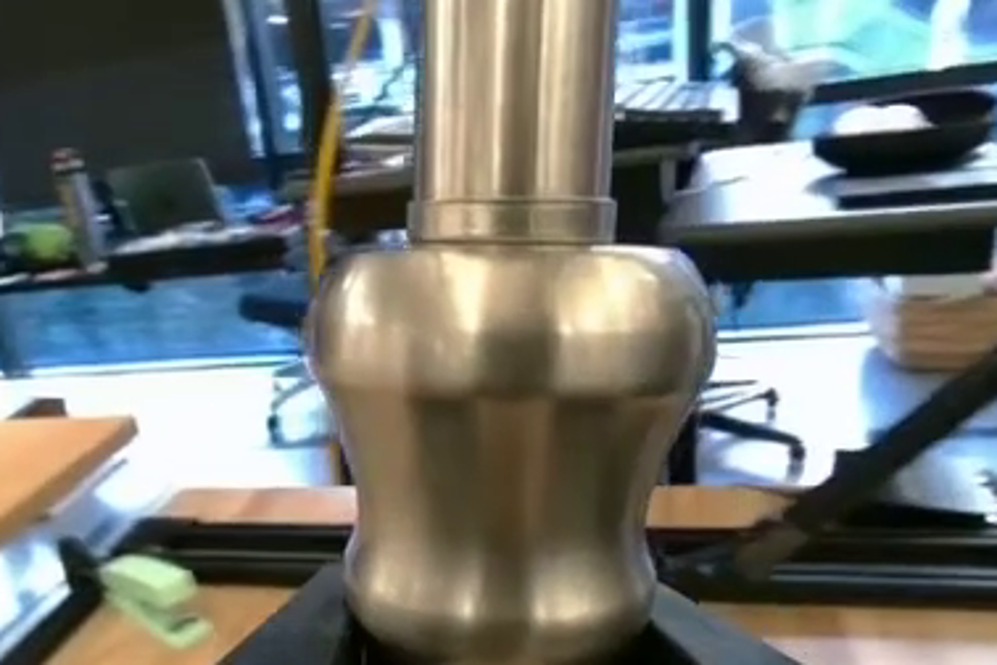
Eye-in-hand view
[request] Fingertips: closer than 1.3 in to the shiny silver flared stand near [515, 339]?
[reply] Nope
